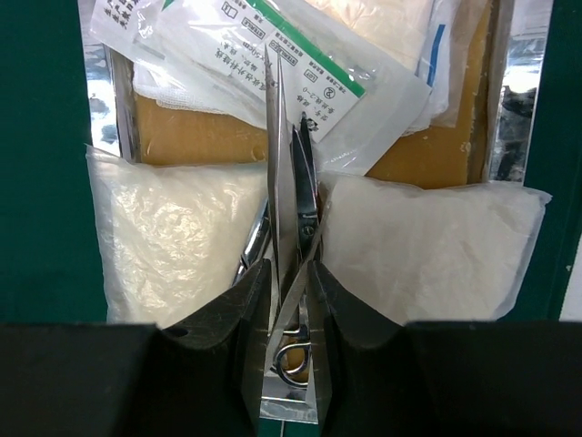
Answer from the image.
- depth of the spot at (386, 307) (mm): 148
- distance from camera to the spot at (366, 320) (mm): 82
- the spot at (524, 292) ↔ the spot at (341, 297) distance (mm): 119
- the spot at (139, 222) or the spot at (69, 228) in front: spot at (139, 222)
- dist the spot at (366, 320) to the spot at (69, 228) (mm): 182
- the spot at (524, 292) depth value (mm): 167
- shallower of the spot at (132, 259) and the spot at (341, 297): spot at (341, 297)
